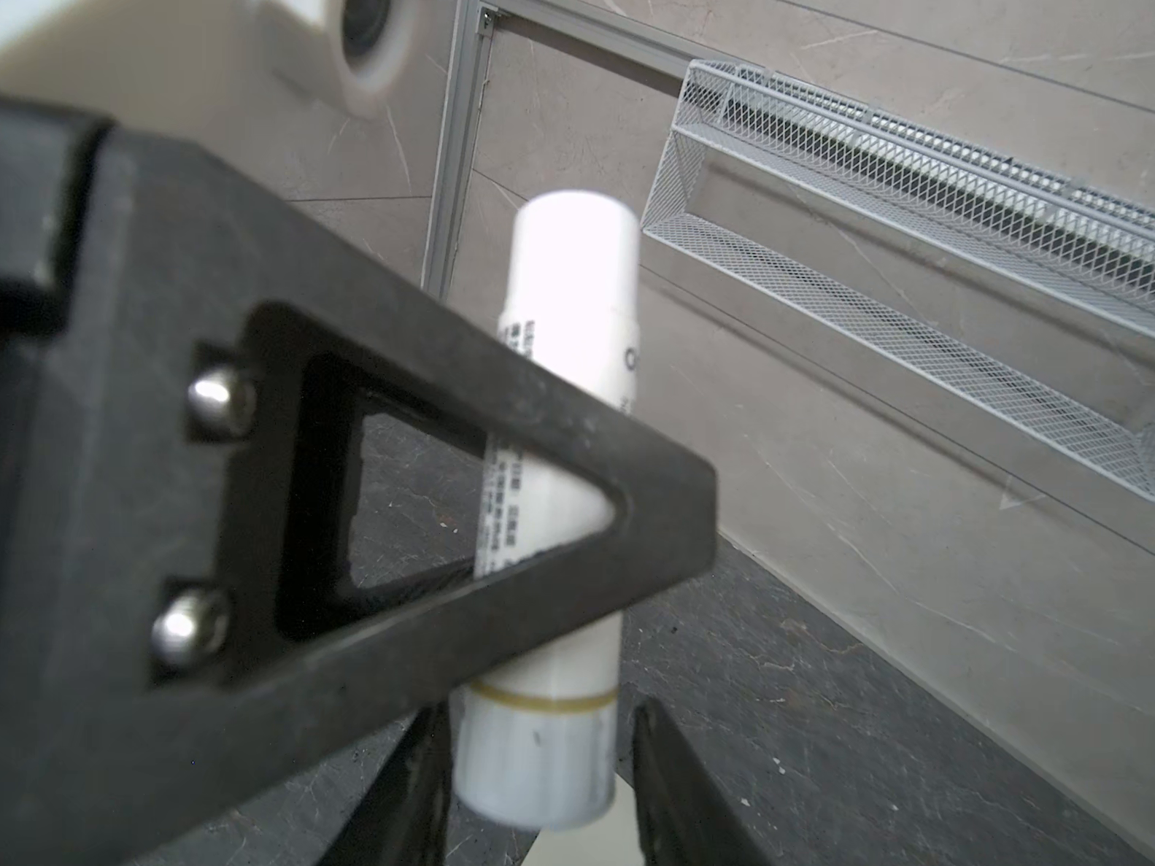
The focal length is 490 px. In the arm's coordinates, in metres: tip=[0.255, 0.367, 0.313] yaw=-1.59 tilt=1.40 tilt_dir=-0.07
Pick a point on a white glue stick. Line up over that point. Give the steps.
White glue stick: pixel (534, 764)
Going straight down, the gripper lands at: (539, 718)
Gap right in the picture: about -0.007 m
Gap up in the picture: about -0.015 m
Picture right, in the arm's axes = (cos(yaw), sin(yaw)) = (cos(-1.59), sin(-1.59)) = (-0.019, -1.000)
Picture up, in the arm's axes = (-sin(yaw), cos(yaw)) = (1.000, -0.019)
Move = gap right * picture right + gap up * picture up = -0.007 * (-0.019, -1.000) + (-0.015) * (1.000, -0.019) = (-0.015, 0.007) m
Goal = tip + move = (0.255, 0.367) + (-0.015, 0.007) = (0.240, 0.374) m
Distance to move = sqrt((-0.015)^2 + 0.007^2) = 0.017 m
Lined up to begin with (within 0.02 m)? 0.017 < 0.02, so yes
